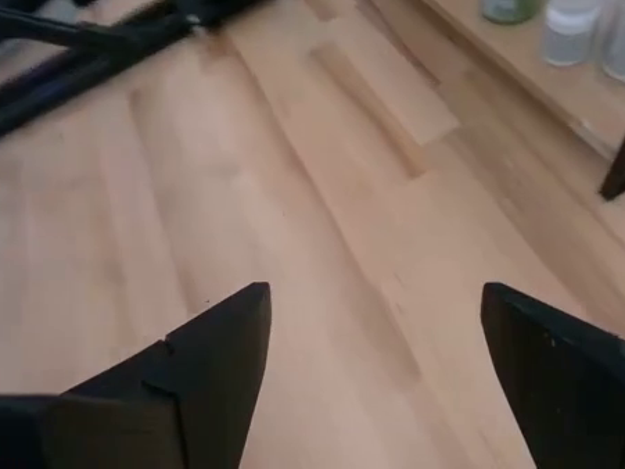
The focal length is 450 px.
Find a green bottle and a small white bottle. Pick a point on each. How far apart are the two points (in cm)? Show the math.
Green bottle: at (500, 3), depth ≈ 35.1 cm
Small white bottle: at (568, 2), depth ≈ 29.0 cm
Offset in the image plane ≈ 3.6 cm
Depth offset = 35.1 − 29.0 = 6.1 cm
Straight-line distance = √(offset in the image plane² + depth offset²) = √(3.6² + 6.1²) = 7.1 cm
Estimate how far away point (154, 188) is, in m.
0.433
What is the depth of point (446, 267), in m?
0.326
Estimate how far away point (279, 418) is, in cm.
30.2
